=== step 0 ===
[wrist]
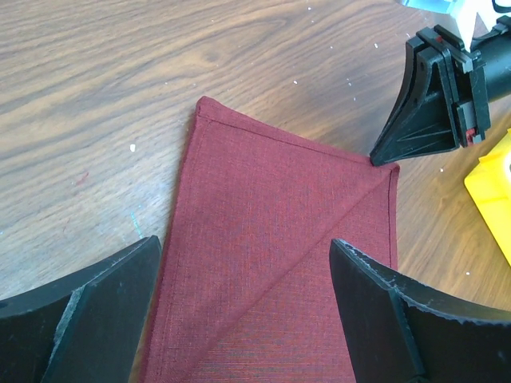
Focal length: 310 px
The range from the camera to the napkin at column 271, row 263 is 28 cm.
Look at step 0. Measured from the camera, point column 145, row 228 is 24 cm away.
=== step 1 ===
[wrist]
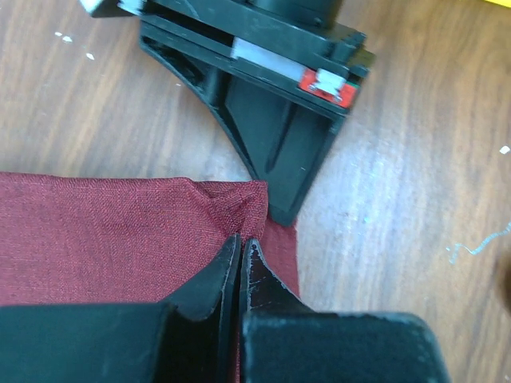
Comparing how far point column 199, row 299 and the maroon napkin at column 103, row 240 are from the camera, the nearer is point column 199, row 299.
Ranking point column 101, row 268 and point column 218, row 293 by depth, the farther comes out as point column 101, row 268.
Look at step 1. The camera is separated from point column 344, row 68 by 11 cm.
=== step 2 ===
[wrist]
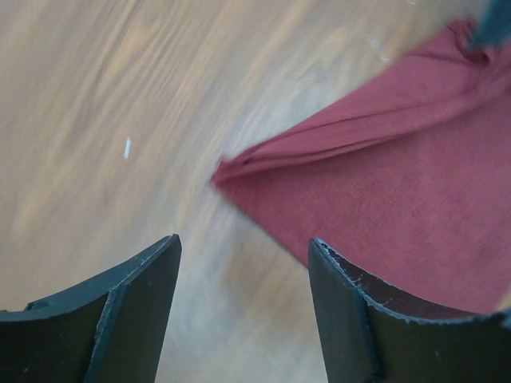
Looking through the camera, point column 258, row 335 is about 25 cm away.
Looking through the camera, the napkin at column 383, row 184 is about 26 cm away.
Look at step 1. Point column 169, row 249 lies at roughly 18 cm from the camera.
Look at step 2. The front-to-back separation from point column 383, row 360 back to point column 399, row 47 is 22 cm.
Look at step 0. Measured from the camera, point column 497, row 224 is 43 cm away.
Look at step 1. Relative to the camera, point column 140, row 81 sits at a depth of 20 cm.
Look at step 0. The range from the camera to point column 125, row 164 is 25 cm.
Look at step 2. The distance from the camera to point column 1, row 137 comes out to 28 cm.
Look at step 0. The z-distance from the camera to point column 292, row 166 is 31 cm.
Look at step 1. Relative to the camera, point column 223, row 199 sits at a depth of 16 cm.
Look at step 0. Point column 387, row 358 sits 8 cm from the camera.
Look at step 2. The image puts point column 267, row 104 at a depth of 28 cm.
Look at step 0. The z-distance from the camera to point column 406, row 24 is 48 cm.
